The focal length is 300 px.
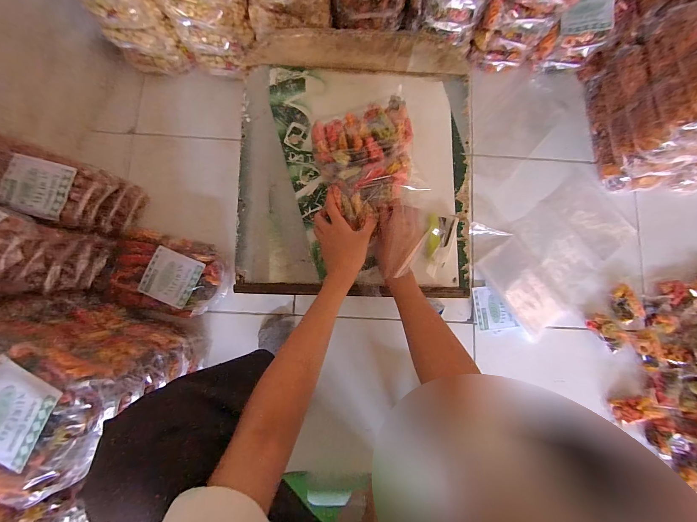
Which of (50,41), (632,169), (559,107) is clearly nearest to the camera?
(50,41)

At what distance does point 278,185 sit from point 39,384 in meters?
0.39

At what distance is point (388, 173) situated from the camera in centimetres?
47.2

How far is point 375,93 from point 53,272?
63.5 cm

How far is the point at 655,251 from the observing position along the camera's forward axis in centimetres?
68.0

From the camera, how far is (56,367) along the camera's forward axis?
354mm

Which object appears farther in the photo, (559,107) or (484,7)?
(559,107)

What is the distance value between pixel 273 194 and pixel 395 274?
245 millimetres

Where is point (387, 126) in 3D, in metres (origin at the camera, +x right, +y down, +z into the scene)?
(0.061, -0.215, 0.474)

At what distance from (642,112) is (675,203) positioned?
0.824 feet

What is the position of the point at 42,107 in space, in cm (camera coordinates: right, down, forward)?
(-60.7, -30.5, 59.4)

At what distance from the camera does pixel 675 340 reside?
0.66 meters

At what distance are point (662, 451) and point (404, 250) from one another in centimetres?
73.6

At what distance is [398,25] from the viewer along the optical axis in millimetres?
661

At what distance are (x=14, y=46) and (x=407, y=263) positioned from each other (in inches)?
31.14

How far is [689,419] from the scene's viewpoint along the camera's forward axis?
0.63m

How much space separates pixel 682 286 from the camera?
669mm

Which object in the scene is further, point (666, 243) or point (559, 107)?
point (559, 107)

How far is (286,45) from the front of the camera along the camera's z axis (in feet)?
1.53

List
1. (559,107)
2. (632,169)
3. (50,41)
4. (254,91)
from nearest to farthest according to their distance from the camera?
(254,91) → (50,41) → (632,169) → (559,107)

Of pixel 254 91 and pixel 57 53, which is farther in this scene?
pixel 57 53

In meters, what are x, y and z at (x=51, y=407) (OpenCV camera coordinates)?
(-0.340, 0.168, 0.342)

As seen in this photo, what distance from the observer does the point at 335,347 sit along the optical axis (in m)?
0.63
